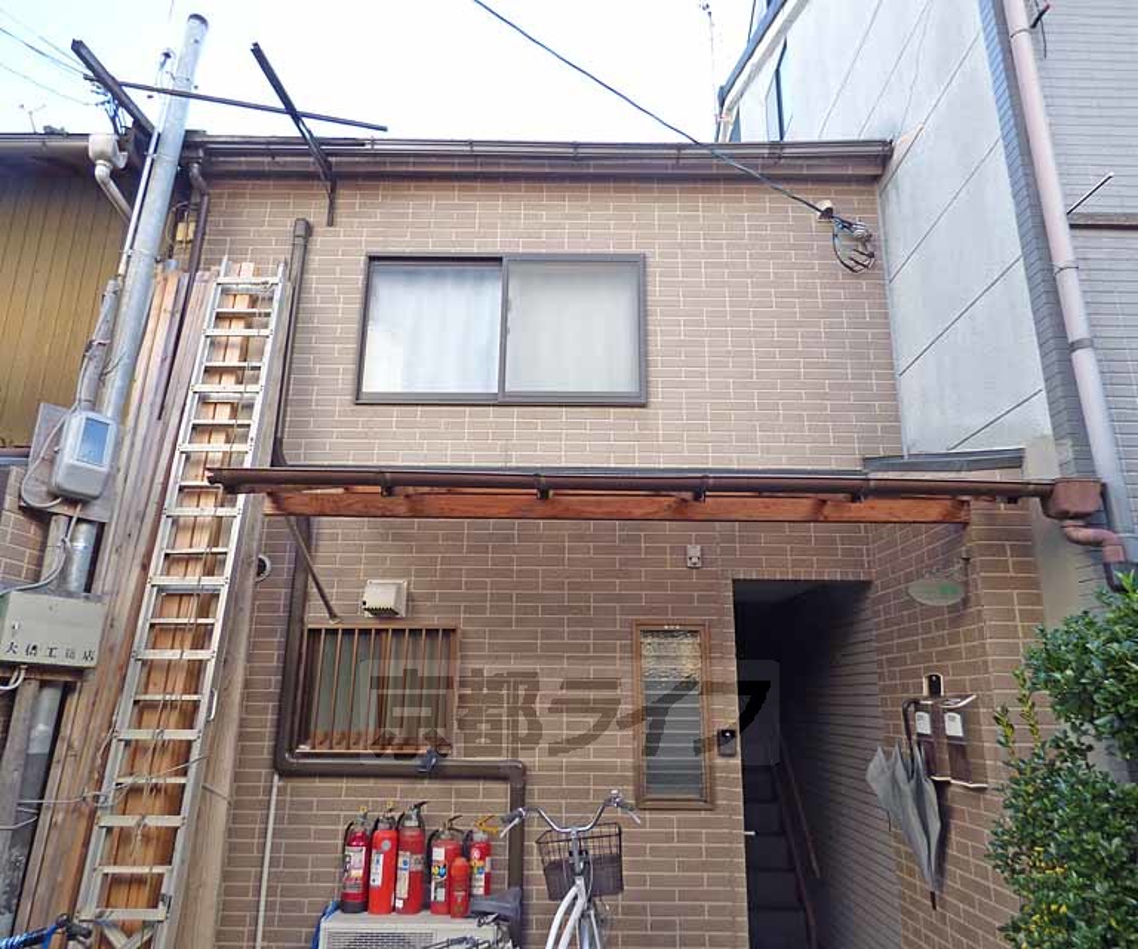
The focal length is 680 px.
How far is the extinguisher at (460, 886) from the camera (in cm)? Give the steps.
Endpoints: (459, 855), (459, 918)
Actual size ≈ 27.6 cm
Size in pixels = 918 - 855 = 63 px
Depth = focal length · actual size / size in pixels = 680 · 27.6 / 63 = 297.9 cm
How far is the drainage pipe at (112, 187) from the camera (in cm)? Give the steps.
Endpoints: (98, 160), (126, 221)
Actual size ≈ 38.6 cm
Size in pixels = √((126 - 98)² + (221 - 160)²) = 67 px
Depth = focal length · actual size / size in pixels = 680 · 38.6 / 67 = 391.8 cm
